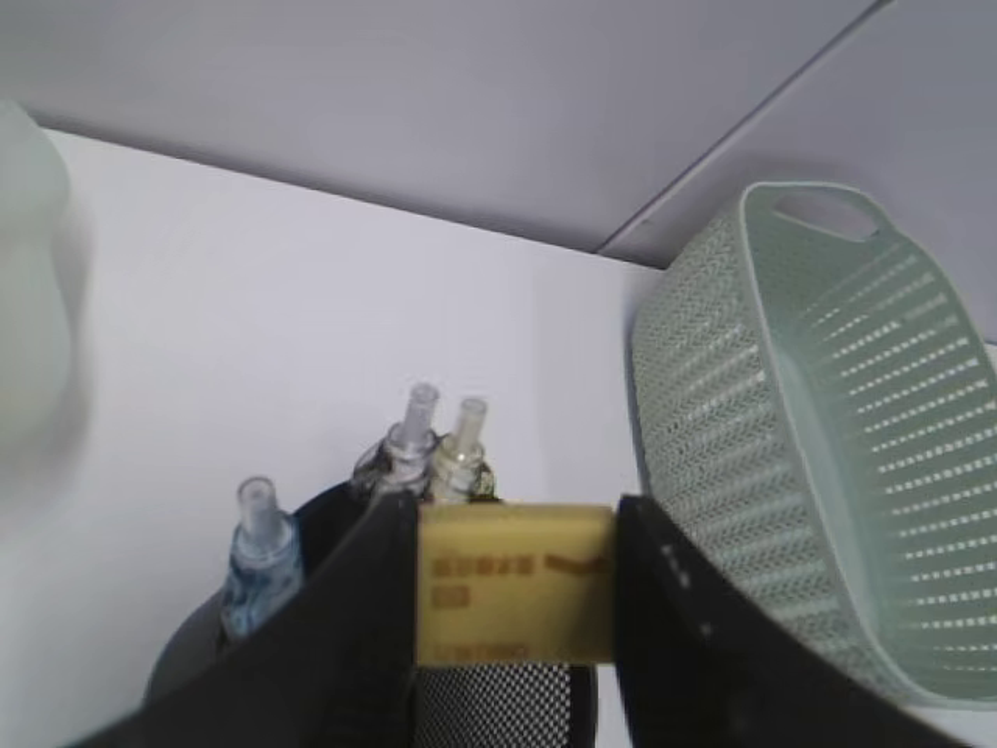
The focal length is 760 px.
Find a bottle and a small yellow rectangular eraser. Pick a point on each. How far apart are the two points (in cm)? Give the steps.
Bottle: at (265, 580), depth ≈ 11.9 cm
Small yellow rectangular eraser: at (514, 577), depth ≈ 10.1 cm
Offset in the image plane ≈ 3.8 cm
Depth offset = 11.9 - 10.1 = 1.8 cm
Total distance = √(offset in the image plane² + depth offset²) = √(3.8² + 1.8²) = 4.2 cm
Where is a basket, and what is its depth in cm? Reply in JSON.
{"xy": [815, 382], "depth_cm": 42.6}
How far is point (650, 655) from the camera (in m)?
0.09
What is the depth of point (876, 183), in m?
0.38
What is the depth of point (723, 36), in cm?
28.7
